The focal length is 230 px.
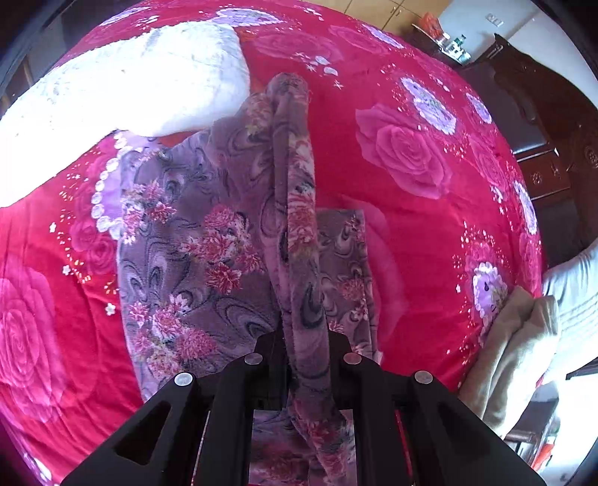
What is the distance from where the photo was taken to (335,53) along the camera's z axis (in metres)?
0.390

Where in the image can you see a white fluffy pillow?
(130, 86)

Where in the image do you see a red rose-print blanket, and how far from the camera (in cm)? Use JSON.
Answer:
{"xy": [410, 209], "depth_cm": 30.2}

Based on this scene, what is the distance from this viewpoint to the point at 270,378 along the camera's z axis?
7.4 cm

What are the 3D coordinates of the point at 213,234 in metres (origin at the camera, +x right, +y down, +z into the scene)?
(-0.073, -0.013, 0.183)

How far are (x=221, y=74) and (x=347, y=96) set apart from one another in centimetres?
22.6

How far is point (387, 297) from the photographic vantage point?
0.839 ft

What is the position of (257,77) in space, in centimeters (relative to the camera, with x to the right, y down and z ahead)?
(-7.0, -27.2, 28.7)

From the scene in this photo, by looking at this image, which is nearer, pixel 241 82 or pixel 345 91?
pixel 241 82

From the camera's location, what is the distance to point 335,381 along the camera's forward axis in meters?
0.073

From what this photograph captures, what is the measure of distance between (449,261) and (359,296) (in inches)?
7.69

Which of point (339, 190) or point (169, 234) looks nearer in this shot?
point (169, 234)

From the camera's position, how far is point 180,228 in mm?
180

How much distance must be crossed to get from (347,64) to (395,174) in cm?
31.1

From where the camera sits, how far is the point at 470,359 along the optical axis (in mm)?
301

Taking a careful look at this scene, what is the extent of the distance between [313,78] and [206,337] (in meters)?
0.415

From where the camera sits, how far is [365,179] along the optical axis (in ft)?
0.938

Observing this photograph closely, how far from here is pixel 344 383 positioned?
0.073m

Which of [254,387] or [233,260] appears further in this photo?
[233,260]
